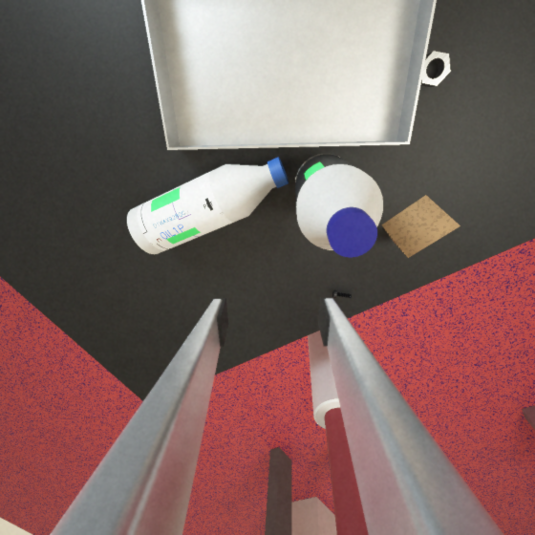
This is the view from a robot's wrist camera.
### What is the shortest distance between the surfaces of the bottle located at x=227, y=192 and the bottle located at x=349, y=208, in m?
0.008

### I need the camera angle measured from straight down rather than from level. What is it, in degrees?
27

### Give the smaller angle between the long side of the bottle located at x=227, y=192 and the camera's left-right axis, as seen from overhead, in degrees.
24

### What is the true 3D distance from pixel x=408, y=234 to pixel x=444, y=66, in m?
0.166

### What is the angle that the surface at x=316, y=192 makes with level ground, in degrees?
60

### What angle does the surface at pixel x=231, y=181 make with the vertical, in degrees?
52

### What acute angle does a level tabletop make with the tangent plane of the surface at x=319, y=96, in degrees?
0

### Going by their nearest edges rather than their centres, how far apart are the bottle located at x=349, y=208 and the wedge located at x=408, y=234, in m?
0.060

